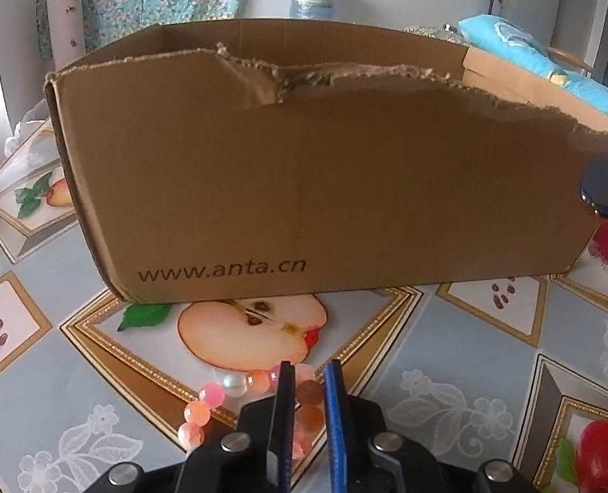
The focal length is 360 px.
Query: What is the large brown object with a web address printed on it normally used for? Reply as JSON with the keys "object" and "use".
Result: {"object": "cardboard box", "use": "packing, storing or shipping things"}
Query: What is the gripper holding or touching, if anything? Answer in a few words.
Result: Seemingly a string of beads
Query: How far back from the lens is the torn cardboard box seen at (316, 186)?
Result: roughly 14.1 cm
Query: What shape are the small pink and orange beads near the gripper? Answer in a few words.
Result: Round, like little balls
